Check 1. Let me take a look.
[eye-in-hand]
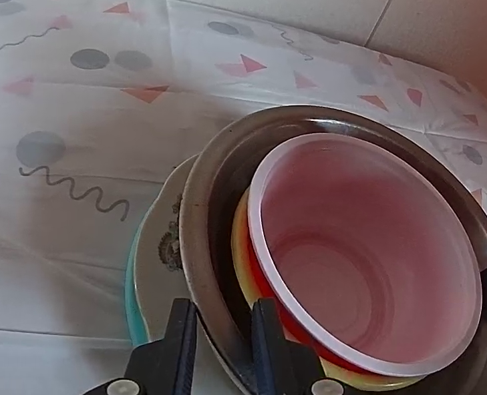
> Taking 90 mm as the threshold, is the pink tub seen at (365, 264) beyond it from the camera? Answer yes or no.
yes
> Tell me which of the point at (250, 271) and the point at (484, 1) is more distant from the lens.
the point at (484, 1)
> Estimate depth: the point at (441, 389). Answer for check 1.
149 mm
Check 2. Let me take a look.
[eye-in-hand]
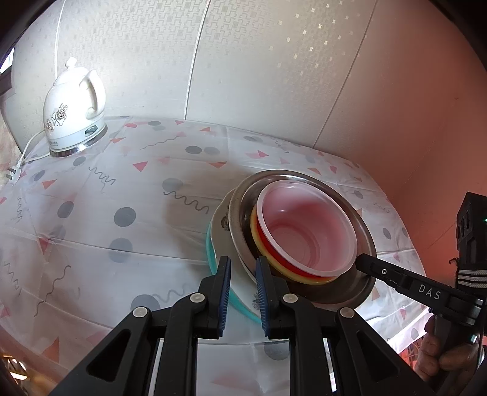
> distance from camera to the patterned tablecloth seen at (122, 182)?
232 mm
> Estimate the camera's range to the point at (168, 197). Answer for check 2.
238 mm
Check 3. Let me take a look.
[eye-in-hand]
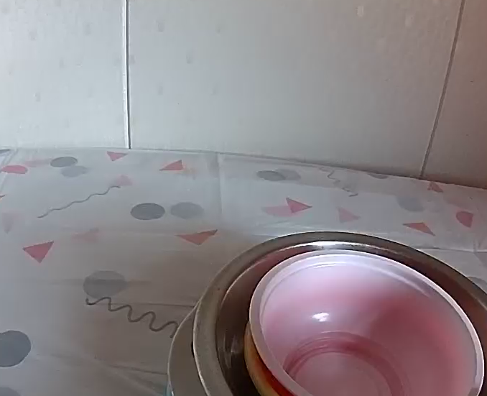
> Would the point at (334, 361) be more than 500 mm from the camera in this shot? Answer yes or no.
no
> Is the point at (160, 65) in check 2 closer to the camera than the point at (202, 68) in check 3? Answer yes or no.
yes
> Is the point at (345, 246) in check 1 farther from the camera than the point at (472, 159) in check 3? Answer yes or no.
no
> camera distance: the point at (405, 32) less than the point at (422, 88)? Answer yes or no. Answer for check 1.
no
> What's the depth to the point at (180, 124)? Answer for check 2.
386 mm
